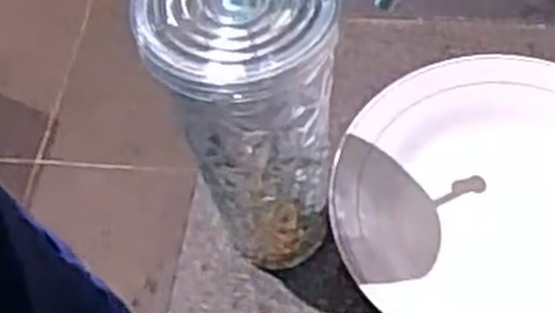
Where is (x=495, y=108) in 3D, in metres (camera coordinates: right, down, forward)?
(0.154, -0.034, 0.637)

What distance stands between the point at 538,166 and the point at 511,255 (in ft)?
0.230

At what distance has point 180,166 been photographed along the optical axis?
5.423 ft

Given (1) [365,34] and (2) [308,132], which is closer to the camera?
(2) [308,132]

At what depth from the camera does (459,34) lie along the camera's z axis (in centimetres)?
70.6

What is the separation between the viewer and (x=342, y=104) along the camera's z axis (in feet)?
2.251

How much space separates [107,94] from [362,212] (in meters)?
1.243

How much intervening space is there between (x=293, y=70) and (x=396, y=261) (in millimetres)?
199

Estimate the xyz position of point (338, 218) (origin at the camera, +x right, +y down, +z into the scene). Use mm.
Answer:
(40, 40, 591)

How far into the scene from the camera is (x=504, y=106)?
2.089ft

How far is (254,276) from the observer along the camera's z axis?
612 mm

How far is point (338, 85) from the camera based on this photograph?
69.4 centimetres

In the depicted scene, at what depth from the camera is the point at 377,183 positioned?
0.612 m

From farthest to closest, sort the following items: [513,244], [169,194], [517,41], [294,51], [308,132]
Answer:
[169,194]
[517,41]
[513,244]
[308,132]
[294,51]

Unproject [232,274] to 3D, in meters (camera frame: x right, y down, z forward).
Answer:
(-0.030, 0.078, 0.613)

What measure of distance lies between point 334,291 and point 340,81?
0.566 ft

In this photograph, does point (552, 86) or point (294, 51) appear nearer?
point (294, 51)

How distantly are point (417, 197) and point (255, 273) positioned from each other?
0.120 meters

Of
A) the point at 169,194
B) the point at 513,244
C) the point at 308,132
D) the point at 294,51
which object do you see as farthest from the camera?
the point at 169,194

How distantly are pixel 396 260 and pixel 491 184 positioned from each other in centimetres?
9.1

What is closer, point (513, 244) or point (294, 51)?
point (294, 51)

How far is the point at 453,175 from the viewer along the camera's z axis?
0.625 meters

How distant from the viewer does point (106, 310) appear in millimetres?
444
